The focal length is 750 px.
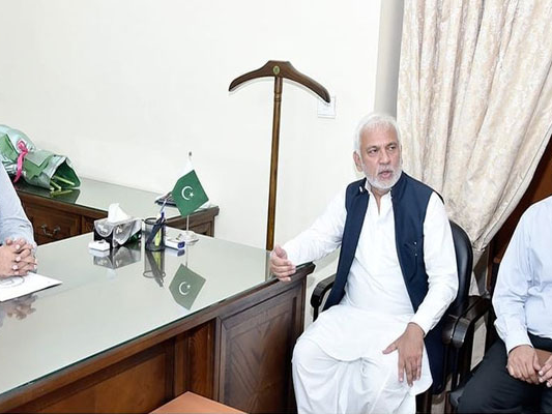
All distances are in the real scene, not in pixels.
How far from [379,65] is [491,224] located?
790 mm

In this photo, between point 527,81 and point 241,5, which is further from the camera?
point 241,5

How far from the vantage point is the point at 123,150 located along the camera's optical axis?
4.10 meters

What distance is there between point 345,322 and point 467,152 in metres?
0.87

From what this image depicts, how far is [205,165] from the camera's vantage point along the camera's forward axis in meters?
3.76

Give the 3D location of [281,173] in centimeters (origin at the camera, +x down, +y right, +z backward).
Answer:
(-16, 2, -352)

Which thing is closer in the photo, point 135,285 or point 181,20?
point 135,285

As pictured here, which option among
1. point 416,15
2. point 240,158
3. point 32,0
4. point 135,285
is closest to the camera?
point 135,285

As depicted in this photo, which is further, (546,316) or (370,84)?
(370,84)

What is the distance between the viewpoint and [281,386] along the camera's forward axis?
283 centimetres

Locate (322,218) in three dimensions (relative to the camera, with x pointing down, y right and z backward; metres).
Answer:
(0.05, 0.18, -2.91)

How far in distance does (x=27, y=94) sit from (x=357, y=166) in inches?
97.9

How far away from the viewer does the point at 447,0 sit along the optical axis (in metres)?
3.03

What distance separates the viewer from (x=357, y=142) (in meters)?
2.80

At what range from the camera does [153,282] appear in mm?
2485

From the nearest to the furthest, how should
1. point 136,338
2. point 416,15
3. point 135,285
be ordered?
point 136,338 < point 135,285 < point 416,15

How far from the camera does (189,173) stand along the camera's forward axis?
2.93 metres

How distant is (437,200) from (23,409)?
1610mm

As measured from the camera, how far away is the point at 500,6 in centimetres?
292

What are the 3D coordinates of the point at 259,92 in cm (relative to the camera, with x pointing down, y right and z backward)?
(-53, -8, -351)

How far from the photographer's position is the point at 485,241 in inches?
121

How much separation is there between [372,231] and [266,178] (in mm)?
894

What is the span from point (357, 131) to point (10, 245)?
50.7 inches
